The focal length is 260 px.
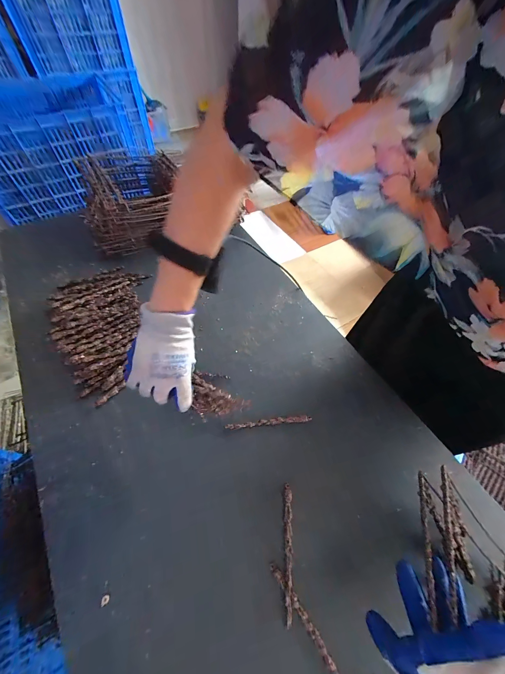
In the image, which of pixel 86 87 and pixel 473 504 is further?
pixel 86 87

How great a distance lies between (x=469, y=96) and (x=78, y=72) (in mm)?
1668

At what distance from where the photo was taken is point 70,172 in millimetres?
1065

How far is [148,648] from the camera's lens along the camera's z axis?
1.017 feet

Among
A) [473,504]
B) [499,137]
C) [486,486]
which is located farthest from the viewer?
[486,486]

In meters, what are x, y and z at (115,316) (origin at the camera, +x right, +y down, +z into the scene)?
(-0.268, -0.039, 0.500)

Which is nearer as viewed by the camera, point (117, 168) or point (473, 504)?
point (473, 504)

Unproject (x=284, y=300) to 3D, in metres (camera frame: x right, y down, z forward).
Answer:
(0.077, -0.087, 0.609)

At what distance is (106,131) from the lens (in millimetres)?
1031

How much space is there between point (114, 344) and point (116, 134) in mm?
1081

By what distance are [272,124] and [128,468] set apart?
1.609 ft

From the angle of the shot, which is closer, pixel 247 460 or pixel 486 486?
pixel 247 460

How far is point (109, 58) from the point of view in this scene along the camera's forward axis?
119.0cm

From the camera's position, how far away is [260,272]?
0.70m

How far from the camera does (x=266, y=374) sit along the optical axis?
0.51m

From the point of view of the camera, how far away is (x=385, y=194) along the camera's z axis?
0.26 metres

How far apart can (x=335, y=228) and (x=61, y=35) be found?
152.6 cm

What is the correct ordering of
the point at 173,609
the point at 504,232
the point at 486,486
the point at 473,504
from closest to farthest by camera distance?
the point at 504,232 → the point at 173,609 → the point at 473,504 → the point at 486,486

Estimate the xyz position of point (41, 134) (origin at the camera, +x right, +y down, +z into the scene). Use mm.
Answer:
(-760, -728, 920)

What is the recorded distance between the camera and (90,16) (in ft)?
3.27

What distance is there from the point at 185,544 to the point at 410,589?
0.29 m

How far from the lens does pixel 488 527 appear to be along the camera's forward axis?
38.0 centimetres

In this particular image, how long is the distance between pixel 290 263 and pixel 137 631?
1.69m
